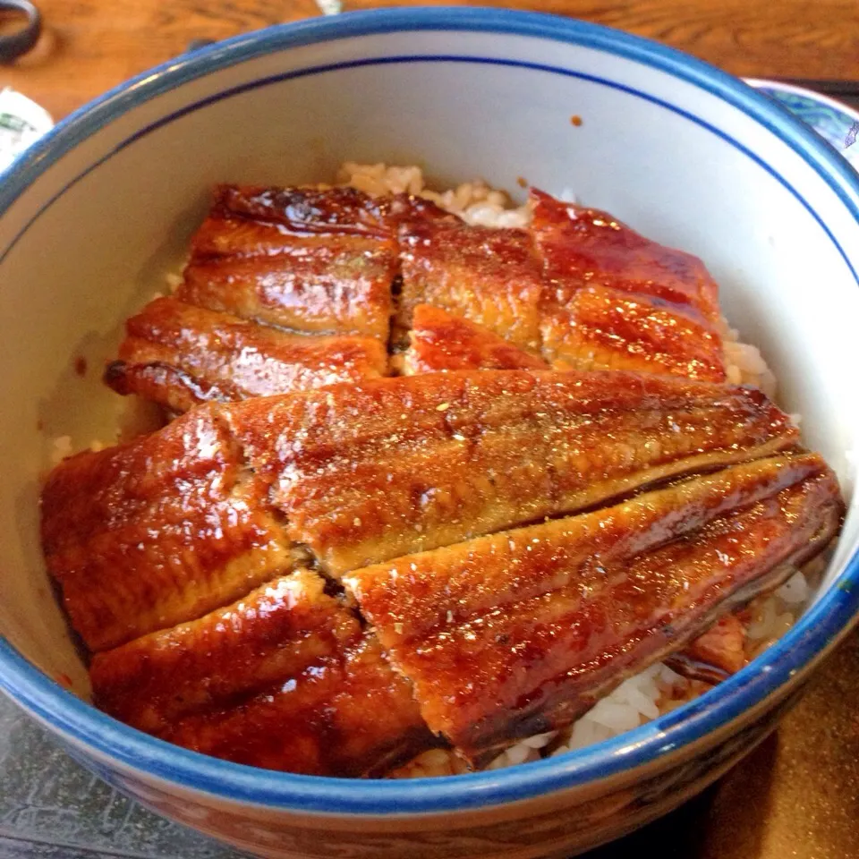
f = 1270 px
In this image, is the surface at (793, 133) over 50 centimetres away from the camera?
no
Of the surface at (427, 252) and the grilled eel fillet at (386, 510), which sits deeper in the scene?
surface at (427, 252)
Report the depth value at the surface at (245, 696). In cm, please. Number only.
20.9
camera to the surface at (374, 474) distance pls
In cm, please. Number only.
21.4
